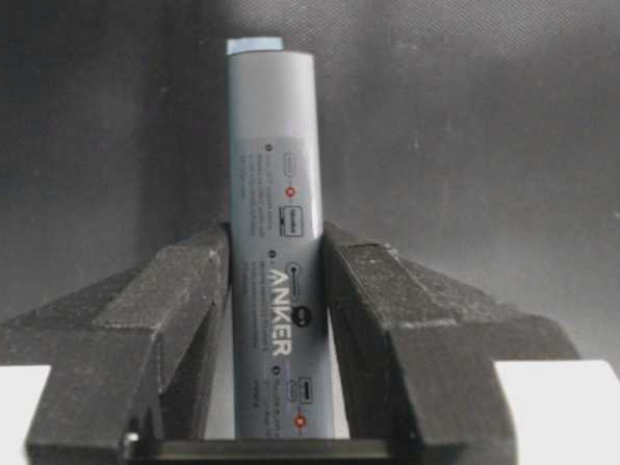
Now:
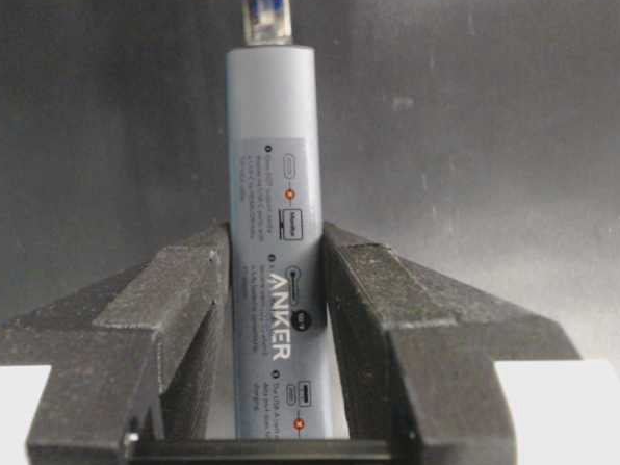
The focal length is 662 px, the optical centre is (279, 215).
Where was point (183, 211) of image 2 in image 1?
[157, 101]
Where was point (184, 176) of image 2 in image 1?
[165, 61]
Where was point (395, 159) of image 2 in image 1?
[398, 89]
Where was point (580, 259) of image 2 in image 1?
[572, 231]
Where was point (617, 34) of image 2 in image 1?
out of view
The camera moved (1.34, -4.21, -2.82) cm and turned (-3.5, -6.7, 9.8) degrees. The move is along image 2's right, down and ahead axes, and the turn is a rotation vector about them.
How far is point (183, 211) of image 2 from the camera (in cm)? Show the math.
In image 1: (157, 101)
Lens distortion: small
With the camera's turn undone = (157, 101) rotated by (3.5, 6.7, -9.8) degrees = (214, 77)
Shift in y = 77 - 211 = -134 px
Pixels from centre = 77 - 215 = -138 px
Depth = (focal length * move down - pixels from centre * move ahead) / shift = (662 * (-4.21) - (-138) * (-2.82)) / (-134) = (-2787.02 - 389.16) / (-134) = -3176.18 / (-134) = 23.7 cm
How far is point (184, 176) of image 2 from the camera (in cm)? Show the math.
In image 1: (165, 61)
Lens distortion: small
With the camera's turn undone = (165, 61) rotated by (3.5, 6.7, -9.8) degrees = (214, 36)
Shift in y = 36 - 176 = -140 px
Pixels from centre = 36 - 215 = -179 px
Depth = (focal length * move down - pixels from centre * move ahead) / shift = (662 * (-4.21) - (-179) * (-2.82)) / (-140) = (-2787.02 - 504.78) / (-140) = -3291.8 / (-140) = 23.5 cm
